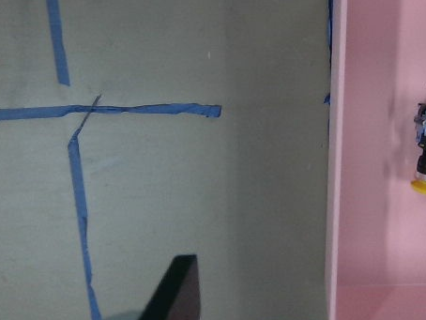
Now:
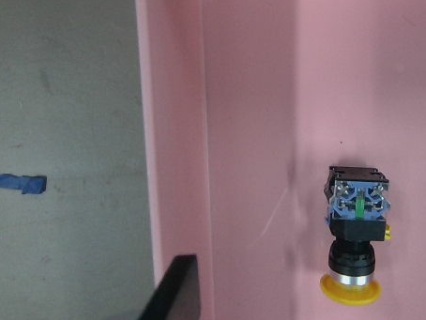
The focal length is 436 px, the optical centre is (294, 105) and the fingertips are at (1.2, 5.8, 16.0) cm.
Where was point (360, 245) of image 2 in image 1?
out of view
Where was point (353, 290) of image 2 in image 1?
out of view
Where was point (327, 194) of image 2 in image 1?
[417, 122]
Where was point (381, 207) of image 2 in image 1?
out of view
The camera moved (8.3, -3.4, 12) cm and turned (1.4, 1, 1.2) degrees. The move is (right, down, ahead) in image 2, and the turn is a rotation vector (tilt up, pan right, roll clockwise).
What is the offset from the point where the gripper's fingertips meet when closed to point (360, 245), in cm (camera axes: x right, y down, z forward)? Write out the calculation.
Same point in image 1: out of view, so can't triangulate
Depth by eye ≈ 26.3 cm
Right of the camera = (x - centre x) * depth / focal length = (360 - 294) * 26.3 / 436 = 4.0 cm
Down from the camera = (y - centre y) * depth / focal length = (245 - 105) * 26.3 / 436 = 8.4 cm
Offset = (right, down, depth) - fingertips = (4.0, 8.4, 26.3) - (1.2, 5.8, 16.0) = (2.8, 2.6, 10.3) cm
Between the fingers? no
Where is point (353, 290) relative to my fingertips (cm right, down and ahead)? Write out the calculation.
Same point in image 1: out of view, so can't triangulate
Depth by eye ≈ 26.4 cm
Right of the camera = (x - centre x) * depth / focal length = (353 - 294) * 26.4 / 436 = 3.6 cm
Down from the camera = (y - centre y) * depth / focal length = (290 - 105) * 26.4 / 436 = 11.2 cm
Offset = (right, down, depth) - fingertips = (3.6, 11.2, 26.4) - (1.2, 5.8, 16.0) = (2.4, 5.4, 10.4) cm
Between the fingers? no
